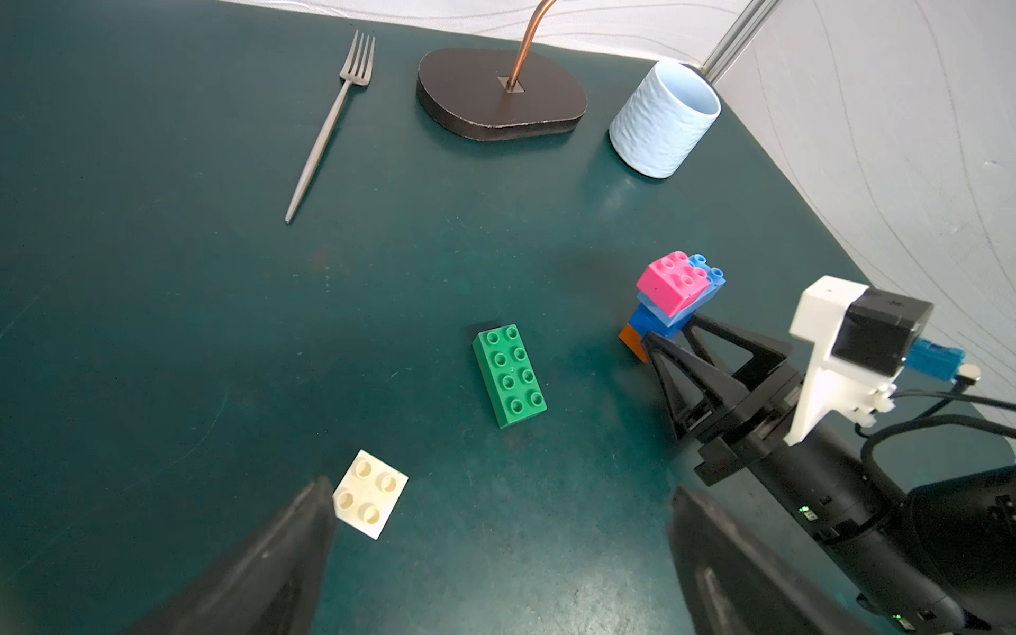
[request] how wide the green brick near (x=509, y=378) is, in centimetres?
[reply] 3.5 cm
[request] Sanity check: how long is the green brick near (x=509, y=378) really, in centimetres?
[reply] 6.3 cm
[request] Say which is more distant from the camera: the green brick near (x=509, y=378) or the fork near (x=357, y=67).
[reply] the fork
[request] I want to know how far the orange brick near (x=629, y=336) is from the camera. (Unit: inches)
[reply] 12.1 in
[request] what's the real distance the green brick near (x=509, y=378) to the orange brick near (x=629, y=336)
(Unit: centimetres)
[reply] 12.5 cm
